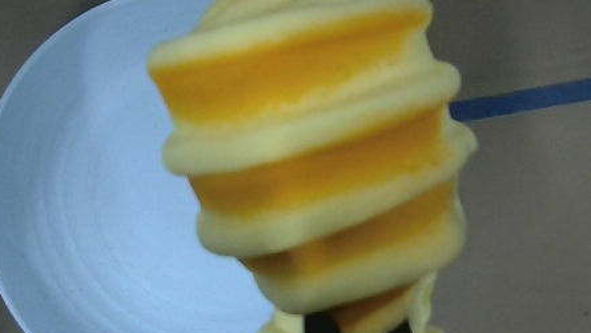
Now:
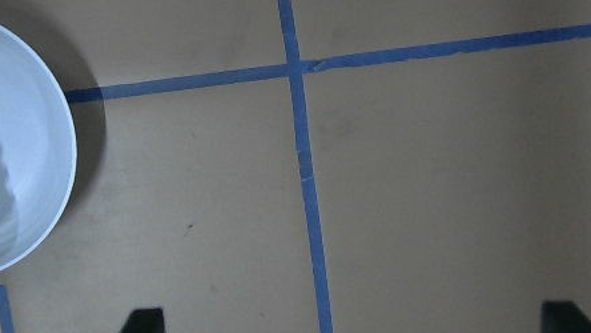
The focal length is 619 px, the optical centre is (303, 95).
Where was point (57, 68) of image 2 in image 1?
hidden
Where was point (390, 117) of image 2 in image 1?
out of view
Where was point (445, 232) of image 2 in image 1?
out of view
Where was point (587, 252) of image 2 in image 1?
out of view
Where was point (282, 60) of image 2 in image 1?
out of view
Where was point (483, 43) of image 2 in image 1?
out of view
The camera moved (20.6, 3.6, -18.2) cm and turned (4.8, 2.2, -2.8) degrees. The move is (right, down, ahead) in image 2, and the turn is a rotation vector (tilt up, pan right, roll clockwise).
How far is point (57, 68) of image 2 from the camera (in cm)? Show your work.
Match in image 1: hidden, so can't triangulate
Depth by eye: about 46.4 cm
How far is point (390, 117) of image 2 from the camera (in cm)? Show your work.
Match in image 1: out of view, so can't triangulate
Depth by eye: about 46.6 cm
